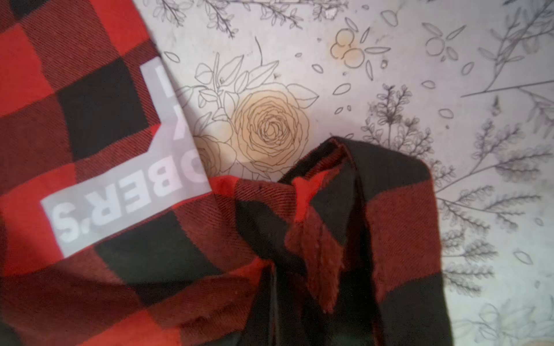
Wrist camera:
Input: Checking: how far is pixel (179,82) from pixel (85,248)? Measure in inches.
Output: 3.5 in
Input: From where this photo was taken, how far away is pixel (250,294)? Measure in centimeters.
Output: 9.7 cm
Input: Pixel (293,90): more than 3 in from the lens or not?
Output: yes
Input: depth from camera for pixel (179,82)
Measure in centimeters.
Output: 9.8 cm
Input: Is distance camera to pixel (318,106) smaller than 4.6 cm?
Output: no
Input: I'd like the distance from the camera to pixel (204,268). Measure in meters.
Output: 0.097 m
